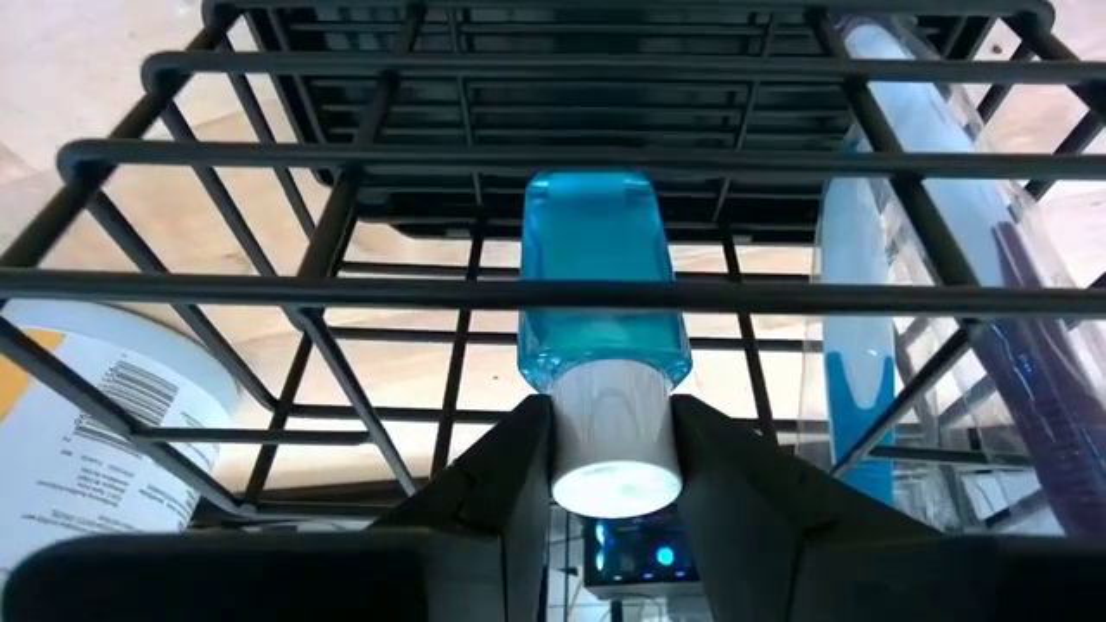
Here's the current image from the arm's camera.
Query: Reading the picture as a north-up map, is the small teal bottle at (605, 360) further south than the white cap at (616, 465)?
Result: No.
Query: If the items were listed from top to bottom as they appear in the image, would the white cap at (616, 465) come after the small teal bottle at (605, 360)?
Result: Yes.
